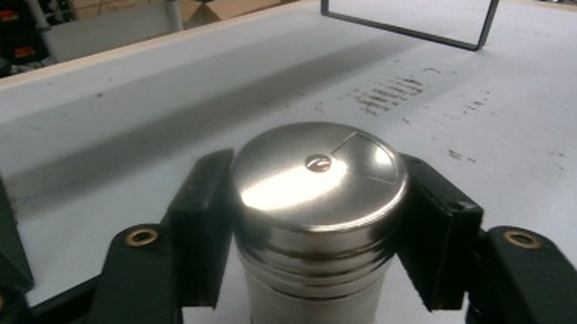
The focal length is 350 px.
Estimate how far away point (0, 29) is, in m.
2.160
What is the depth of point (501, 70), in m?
0.299
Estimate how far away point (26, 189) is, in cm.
20.2
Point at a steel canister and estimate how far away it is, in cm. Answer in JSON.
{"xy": [318, 175], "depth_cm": 7.8}
